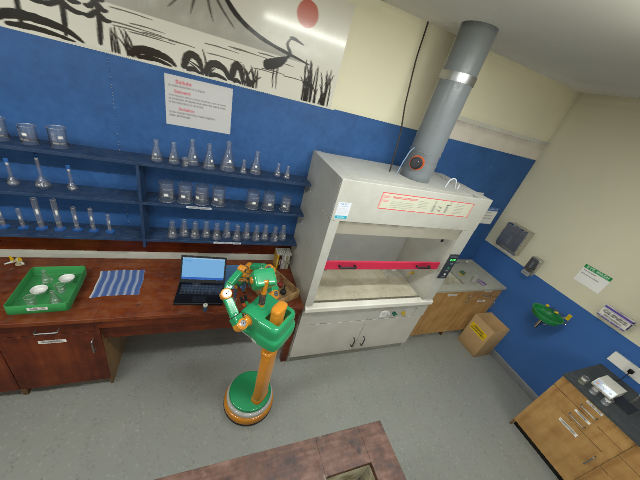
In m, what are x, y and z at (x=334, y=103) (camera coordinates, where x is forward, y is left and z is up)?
(2.196, -0.118, 1.115)

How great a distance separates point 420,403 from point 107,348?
293.1 centimetres

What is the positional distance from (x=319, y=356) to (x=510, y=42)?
326.1 centimetres

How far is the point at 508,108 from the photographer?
2.741 m

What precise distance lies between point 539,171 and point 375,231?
8.334 ft

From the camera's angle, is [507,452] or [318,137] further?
[507,452]

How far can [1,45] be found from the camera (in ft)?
4.875

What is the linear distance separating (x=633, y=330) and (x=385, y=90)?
3.140m

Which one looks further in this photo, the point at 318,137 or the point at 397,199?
the point at 318,137

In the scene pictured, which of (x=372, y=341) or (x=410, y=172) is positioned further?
(x=372, y=341)

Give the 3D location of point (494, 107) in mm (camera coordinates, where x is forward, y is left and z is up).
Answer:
(2684, -1742, 1323)

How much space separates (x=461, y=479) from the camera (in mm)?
2304

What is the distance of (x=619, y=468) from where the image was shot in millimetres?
2095

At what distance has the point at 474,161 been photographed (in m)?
2.980

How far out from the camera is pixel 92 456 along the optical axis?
186.5 centimetres

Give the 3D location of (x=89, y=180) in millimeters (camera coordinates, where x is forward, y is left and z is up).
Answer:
(1963, 1683, 434)

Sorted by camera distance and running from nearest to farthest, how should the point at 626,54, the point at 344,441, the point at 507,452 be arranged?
the point at 344,441 → the point at 626,54 → the point at 507,452

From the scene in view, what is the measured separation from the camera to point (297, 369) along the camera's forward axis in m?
2.796

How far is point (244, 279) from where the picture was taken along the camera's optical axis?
1883 millimetres

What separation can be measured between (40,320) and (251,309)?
4.376 ft

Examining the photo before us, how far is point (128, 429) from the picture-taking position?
2039 mm

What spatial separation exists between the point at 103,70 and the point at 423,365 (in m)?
3.971

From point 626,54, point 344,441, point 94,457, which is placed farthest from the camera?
point 94,457
